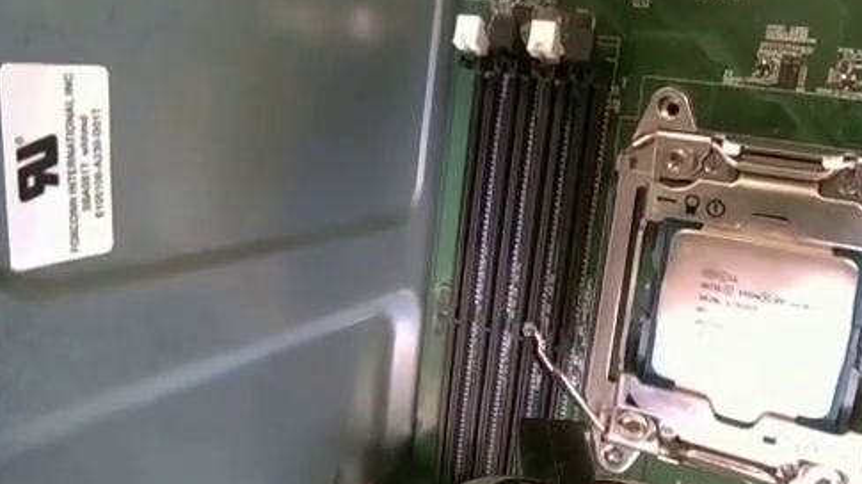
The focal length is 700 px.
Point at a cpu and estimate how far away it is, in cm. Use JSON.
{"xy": [754, 328], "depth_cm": 16.3}
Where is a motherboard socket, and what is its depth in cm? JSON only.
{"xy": [781, 173], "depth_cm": 15.8}
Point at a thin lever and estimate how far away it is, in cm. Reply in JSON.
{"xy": [569, 387], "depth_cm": 19.3}
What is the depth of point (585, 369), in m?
0.189
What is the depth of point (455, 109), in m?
0.195
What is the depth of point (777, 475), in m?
0.168
